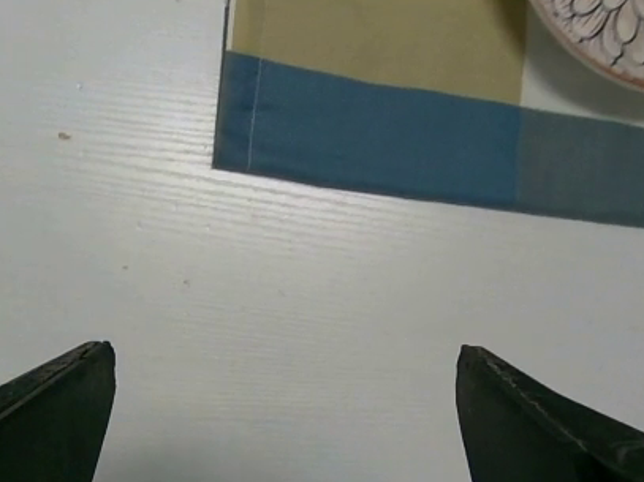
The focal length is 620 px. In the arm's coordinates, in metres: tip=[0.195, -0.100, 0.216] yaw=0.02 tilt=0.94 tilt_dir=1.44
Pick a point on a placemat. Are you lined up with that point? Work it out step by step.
Placemat: at (396, 68)
Where the gripper would land, going straight down: (226, 333)
Error right in the picture ≈ 0.098 m
Error up in the picture ≈ 0.157 m
Picture right, in the arm's axes = (cos(yaw), sin(yaw)) = (cos(0.02), sin(0.02)) = (1.000, 0.020)
Picture up, in the arm's axes = (-sin(yaw), cos(yaw)) = (-0.020, 1.000)
Move = error right × picture right + error up × picture up = 0.098 × (1.000, 0.020) + 0.157 × (-0.020, 1.000) = (0.095, 0.159) m
New position = tip + move = (0.195, -0.100) + (0.095, 0.159) = (0.290, 0.059) m
Length of the move = √(0.095² + 0.159²) = 0.185 m
Lined up (within 0.02 m)? 0.185 ≥ 0.02, so no
